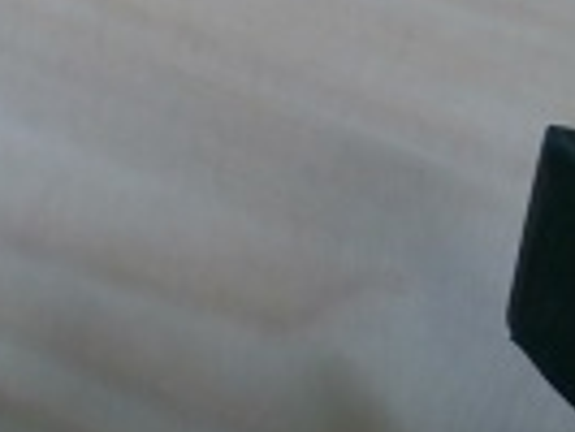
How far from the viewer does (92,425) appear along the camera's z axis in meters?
0.120

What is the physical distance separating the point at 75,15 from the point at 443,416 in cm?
7.8

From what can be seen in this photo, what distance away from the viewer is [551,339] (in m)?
0.100

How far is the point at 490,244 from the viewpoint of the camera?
142mm

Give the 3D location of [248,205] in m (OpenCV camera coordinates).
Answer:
(-0.006, -0.002, 0.137)

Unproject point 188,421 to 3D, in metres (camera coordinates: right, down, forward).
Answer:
(-0.013, 0.026, 0.123)

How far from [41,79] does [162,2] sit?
0.079 ft

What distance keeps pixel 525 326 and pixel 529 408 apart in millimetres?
34

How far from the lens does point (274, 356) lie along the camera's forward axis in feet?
0.423

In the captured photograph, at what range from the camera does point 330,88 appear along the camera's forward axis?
0.147 metres

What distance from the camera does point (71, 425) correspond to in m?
0.120

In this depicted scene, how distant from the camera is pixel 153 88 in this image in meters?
0.142

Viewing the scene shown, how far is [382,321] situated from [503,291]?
18 millimetres

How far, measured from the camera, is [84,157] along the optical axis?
13.5 cm

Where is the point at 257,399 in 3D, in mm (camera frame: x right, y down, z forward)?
(-5, 24, 126)

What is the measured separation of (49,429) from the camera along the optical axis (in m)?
0.119
